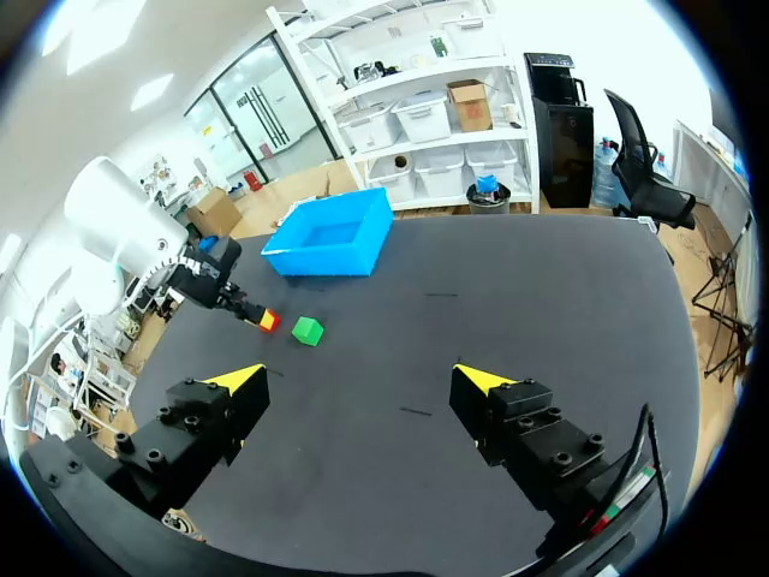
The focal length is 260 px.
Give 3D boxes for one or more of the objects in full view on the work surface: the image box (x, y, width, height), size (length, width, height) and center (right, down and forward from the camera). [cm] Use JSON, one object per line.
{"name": "green cube", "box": [292, 317, 32, 29], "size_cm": [4.0, 3.1, 2.7], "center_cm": [-10.9, 6.8, 35.9]}

